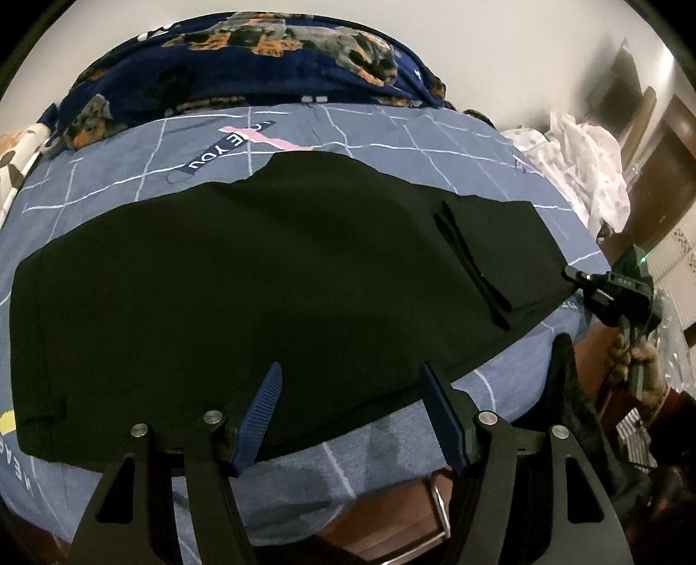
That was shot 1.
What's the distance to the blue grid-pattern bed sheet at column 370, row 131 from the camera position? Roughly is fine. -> 35 cm
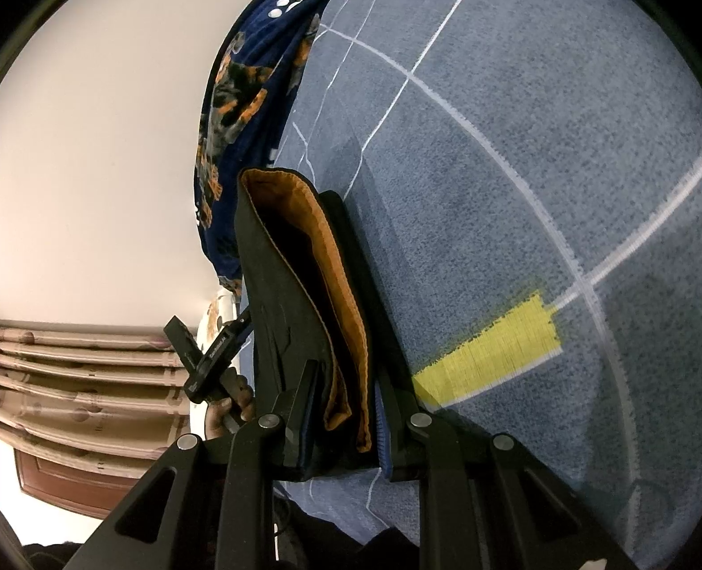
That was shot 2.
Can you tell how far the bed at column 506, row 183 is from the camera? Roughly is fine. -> 7 cm
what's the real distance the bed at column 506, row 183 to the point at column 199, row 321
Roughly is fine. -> 131 cm
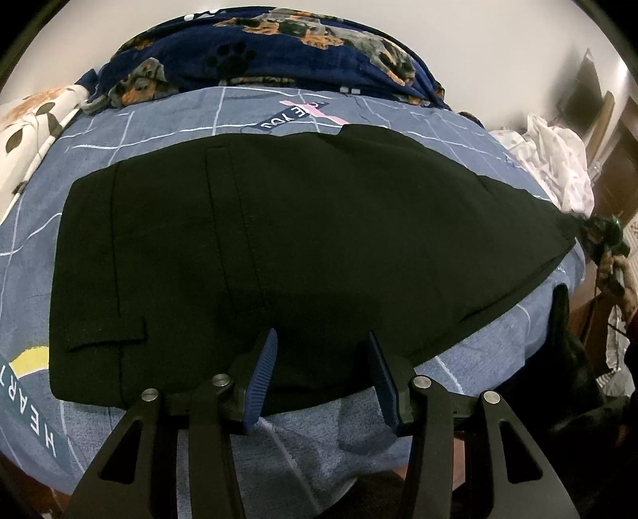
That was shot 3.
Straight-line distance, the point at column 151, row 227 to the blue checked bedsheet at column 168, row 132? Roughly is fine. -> 19 cm
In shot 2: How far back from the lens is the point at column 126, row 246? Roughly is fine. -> 68 cm
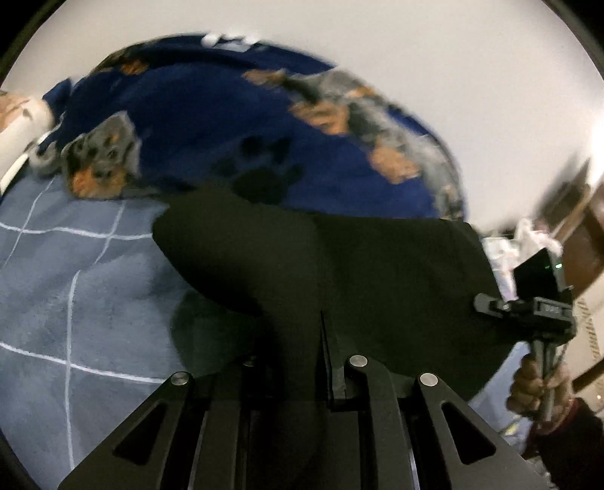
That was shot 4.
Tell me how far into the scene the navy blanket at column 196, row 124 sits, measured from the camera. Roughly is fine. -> 17 cm
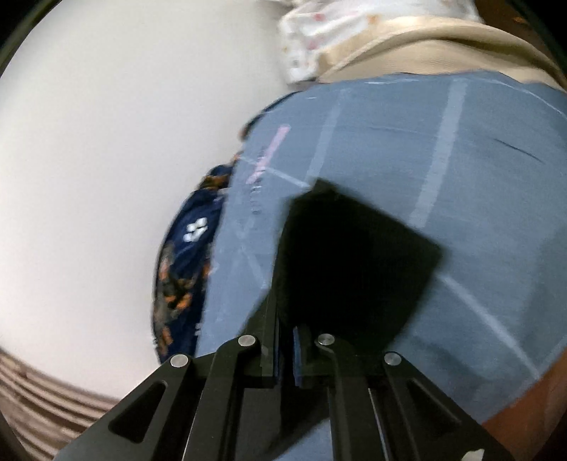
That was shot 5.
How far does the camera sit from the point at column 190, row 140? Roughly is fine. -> 56 cm
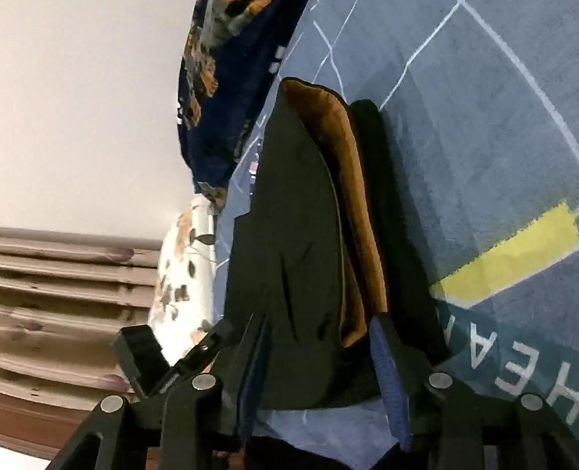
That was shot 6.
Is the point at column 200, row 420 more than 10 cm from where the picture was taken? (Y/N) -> N
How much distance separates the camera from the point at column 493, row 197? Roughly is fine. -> 11 cm
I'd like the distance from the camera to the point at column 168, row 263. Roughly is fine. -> 103 cm
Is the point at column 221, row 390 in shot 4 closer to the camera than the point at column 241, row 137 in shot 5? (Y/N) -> Y
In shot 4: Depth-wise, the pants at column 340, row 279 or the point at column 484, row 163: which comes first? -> the pants at column 340, row 279
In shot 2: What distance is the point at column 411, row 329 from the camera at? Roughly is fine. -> 11 cm
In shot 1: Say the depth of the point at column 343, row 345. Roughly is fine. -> 16 cm
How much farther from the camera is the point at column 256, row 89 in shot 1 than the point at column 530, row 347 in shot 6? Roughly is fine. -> 22 cm
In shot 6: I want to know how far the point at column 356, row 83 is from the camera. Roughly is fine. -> 22 cm
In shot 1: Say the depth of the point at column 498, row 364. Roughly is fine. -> 19 cm
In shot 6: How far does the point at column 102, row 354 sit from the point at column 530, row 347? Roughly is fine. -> 137 cm
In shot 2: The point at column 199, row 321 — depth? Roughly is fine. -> 113 cm
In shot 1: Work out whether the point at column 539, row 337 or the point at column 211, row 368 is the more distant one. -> the point at column 539, row 337
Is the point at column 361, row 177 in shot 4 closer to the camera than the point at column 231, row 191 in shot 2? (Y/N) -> Y
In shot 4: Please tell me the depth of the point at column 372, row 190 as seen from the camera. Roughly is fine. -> 25 cm
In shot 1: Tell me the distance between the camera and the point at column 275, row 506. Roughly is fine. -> 11 cm
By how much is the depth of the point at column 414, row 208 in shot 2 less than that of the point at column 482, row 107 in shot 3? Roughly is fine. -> 58 cm
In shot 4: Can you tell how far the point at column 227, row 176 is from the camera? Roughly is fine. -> 19 cm
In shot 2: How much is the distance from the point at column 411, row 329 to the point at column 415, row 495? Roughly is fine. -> 7 cm
